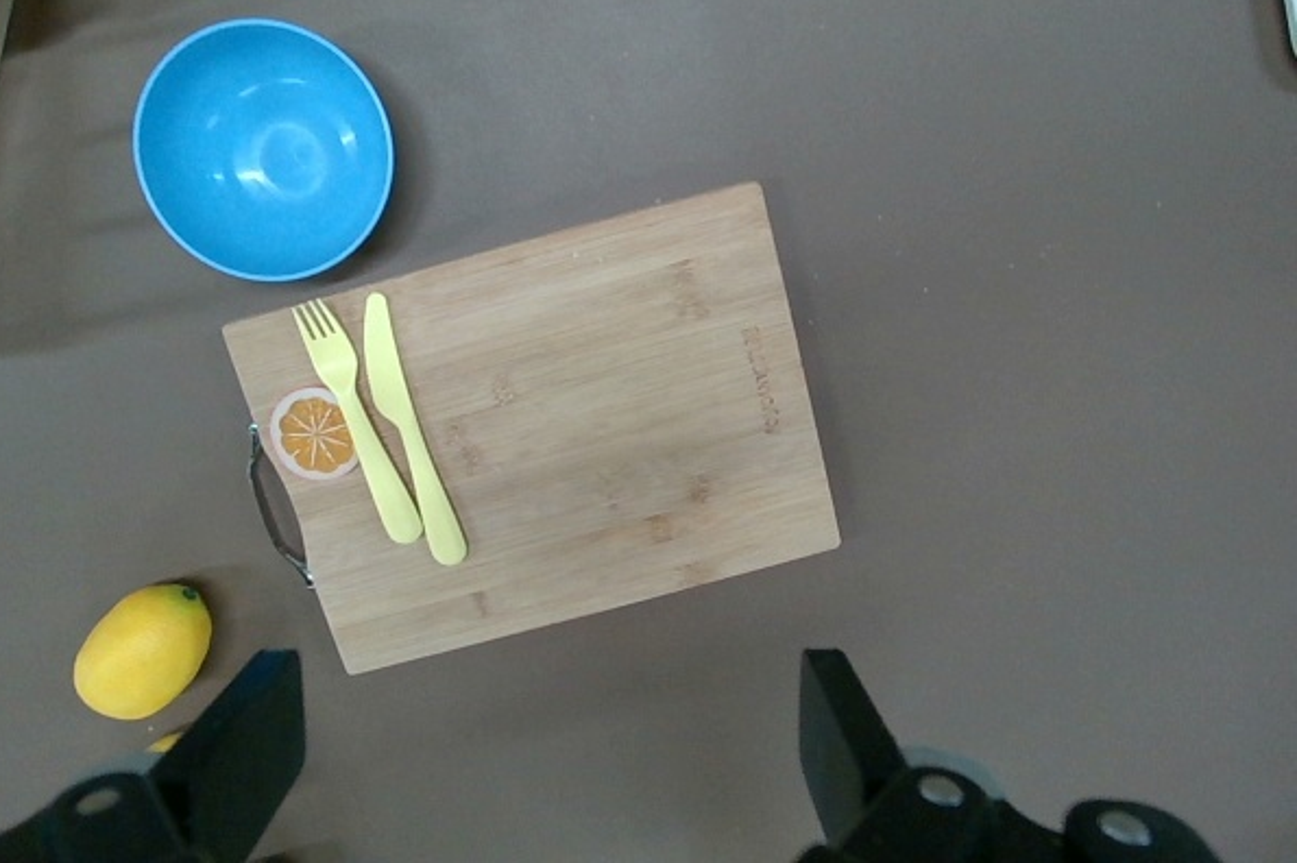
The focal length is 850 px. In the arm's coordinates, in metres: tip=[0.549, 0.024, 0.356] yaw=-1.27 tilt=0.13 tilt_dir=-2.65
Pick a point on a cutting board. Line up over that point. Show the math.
Cutting board: at (607, 371)
Going straight down, the gripper lands at: (574, 329)
Error right in the image ≈ 0.019 m
Error up in the image ≈ -0.027 m
Image right, in the arm's axes = (cos(yaw), sin(yaw)) = (cos(-1.27), sin(-1.27)) = (0.296, -0.955)
Image up, in the arm's axes = (-sin(yaw), cos(yaw)) = (0.955, 0.296)
Move = error right × image right + error up × image up = 0.019 × (0.296, -0.955) + (-0.027) × (0.955, 0.296) = (-0.020, -0.026) m
Goal = tip + move = (0.549, 0.024) + (-0.020, -0.026) = (0.529, -0.002) m
Distance to move = √((-0.020)² + (-0.026)²) = 0.033 m
Lined up already (within 0.02 m)? 0.033 ≥ 0.02, so no
